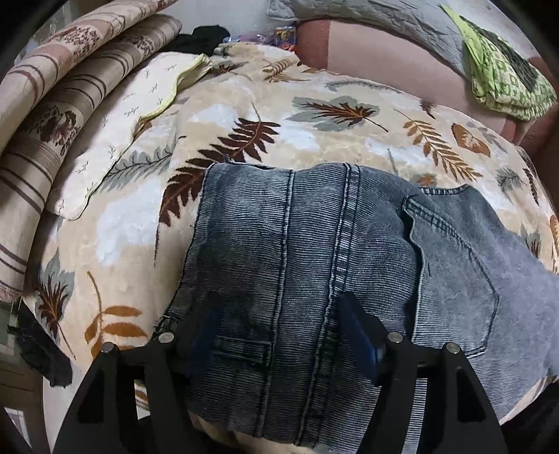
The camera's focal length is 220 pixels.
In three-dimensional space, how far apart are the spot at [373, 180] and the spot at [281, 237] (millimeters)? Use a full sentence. The direct distance between the spot at [373, 180] and the spot at [281, 237] works out to 78 mm.
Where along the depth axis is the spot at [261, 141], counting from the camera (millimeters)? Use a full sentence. The camera sees the spot at [261, 141] at a depth of 224 mm.
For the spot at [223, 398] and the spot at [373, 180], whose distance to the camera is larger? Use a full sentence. Of the spot at [223, 398] and the spot at [373, 180], the one with the larger depth is the spot at [373, 180].
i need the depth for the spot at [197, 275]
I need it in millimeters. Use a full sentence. The estimated depth of the spot at [197, 275] from the camera is 123 mm.
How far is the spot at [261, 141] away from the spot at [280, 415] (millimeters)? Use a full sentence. A string stretched from the spot at [261, 141] to the spot at [280, 415] would measure 245 mm.
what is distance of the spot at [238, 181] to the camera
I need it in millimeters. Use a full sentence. The camera sees the spot at [238, 181] at a depth of 141 mm.
